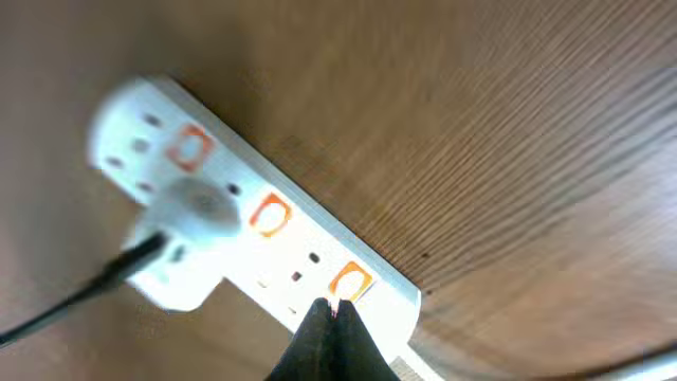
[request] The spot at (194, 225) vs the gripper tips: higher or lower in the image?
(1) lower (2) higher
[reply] 2
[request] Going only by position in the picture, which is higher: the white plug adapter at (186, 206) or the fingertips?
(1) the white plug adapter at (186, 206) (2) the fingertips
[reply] 1
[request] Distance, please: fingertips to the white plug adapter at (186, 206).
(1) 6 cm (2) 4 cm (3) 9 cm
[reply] 3
